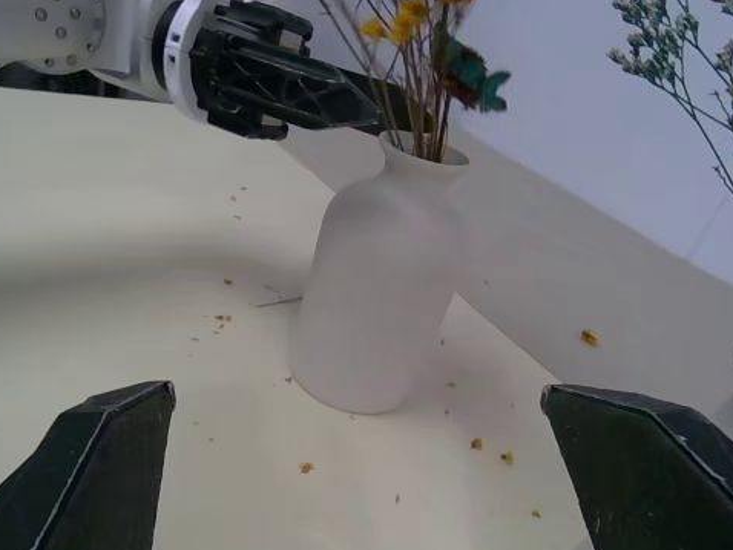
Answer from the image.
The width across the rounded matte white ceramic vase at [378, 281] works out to 7.4 centimetres.
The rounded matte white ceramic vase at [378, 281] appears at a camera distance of 28.9 centimetres.
